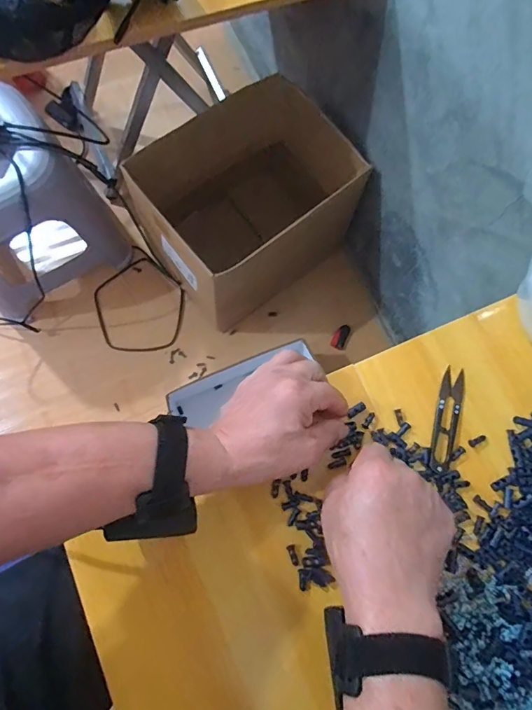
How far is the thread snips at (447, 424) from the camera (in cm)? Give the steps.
Edges: (461, 370), (443, 470)
Actual size ≈ 9.4 cm
Size in the image = √((461 − 443)² + (470 − 370)²) = 102 px
Focal length ≈ 420 px
Distance from the camera = focal length × actual size ÷ size in the image = 420 × 9.4 ÷ 102 = 38.7 cm
